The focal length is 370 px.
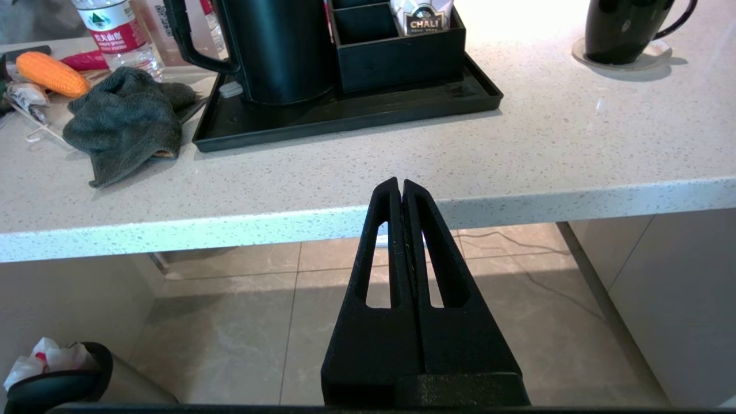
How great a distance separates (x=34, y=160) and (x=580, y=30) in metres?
0.789

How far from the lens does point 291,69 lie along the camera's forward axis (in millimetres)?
454

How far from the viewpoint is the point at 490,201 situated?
335 millimetres

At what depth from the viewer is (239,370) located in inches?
44.68

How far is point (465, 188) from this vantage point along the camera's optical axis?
345 millimetres

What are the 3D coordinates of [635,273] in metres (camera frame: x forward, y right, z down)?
(0.973, 0.719, 0.170)

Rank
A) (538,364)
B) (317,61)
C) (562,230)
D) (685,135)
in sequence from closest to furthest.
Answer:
1. (685,135)
2. (317,61)
3. (538,364)
4. (562,230)

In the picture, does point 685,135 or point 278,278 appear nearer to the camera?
point 685,135

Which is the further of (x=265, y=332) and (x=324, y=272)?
(x=324, y=272)

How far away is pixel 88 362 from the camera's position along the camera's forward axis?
85.6 cm

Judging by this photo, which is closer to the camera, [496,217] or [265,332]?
[496,217]

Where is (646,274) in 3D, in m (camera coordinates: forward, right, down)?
(0.927, 0.714, 0.165)

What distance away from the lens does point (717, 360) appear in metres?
0.738

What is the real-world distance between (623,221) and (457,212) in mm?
915

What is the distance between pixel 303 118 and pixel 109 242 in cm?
24.7

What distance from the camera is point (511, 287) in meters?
1.226

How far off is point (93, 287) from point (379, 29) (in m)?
1.115

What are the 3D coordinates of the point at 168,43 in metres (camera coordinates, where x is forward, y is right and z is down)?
(0.575, -0.304, -0.257)

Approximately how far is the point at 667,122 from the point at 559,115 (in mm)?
106

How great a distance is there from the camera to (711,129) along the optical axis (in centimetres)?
37.0

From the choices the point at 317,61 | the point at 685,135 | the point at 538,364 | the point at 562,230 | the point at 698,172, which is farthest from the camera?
the point at 562,230

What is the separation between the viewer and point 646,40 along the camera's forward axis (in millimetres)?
463

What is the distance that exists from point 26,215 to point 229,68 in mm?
266
